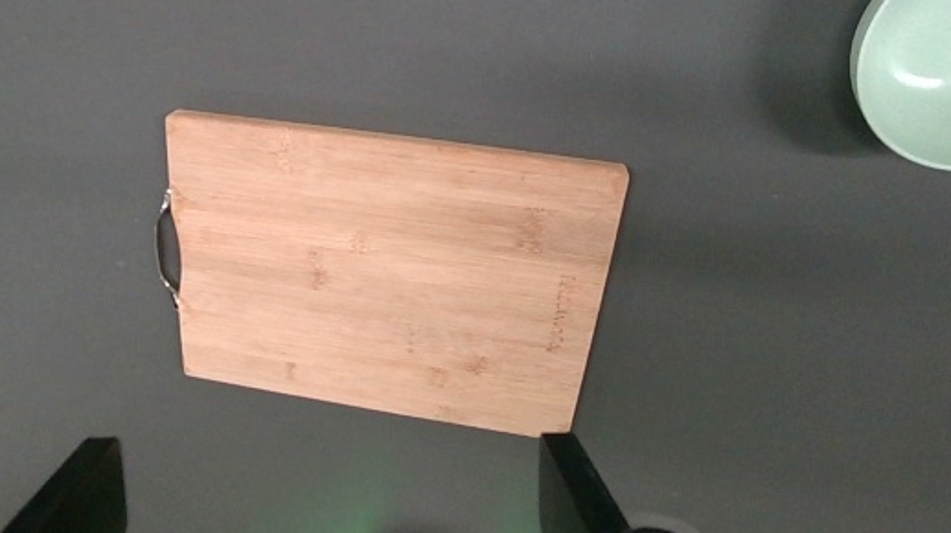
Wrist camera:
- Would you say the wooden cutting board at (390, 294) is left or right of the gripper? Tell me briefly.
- Right, judging by the image.
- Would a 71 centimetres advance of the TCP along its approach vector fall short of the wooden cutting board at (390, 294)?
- no
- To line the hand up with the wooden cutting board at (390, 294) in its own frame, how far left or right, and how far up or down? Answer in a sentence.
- Shift 1.9 centimetres right and 3.5 centimetres down.
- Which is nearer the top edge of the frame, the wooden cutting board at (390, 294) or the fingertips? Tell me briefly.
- The wooden cutting board at (390, 294) is closer to the top edge than the fingertips.
